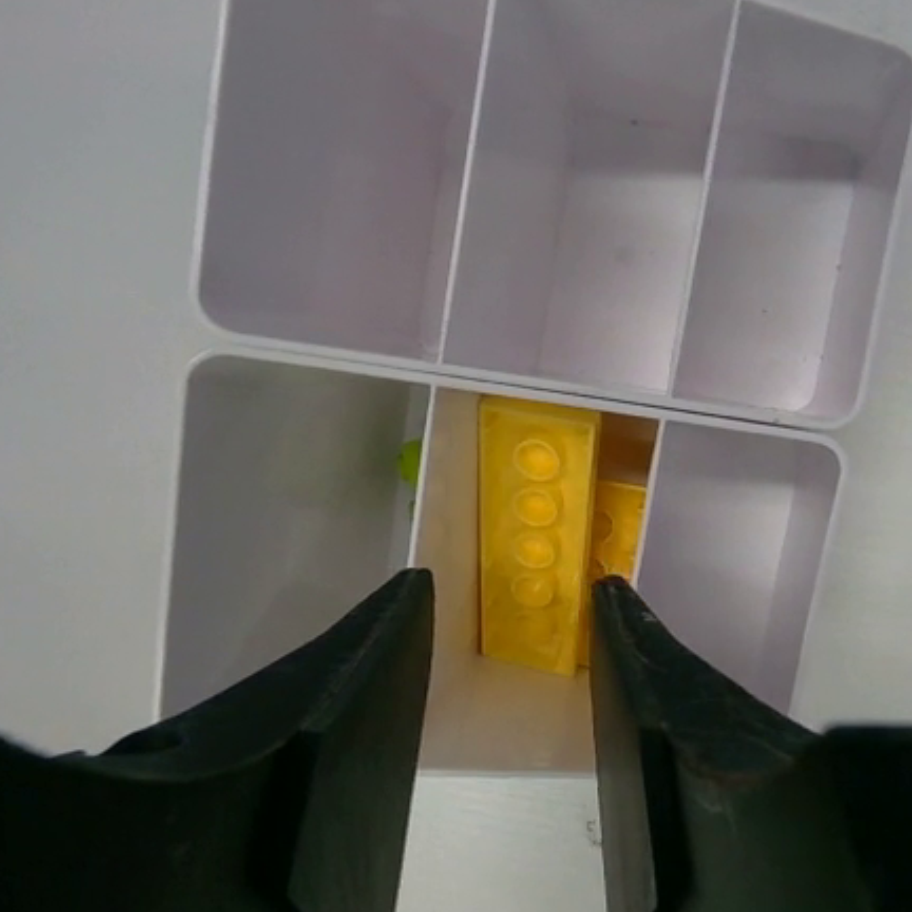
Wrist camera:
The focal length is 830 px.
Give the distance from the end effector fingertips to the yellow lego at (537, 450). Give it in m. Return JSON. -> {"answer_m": 0.082}
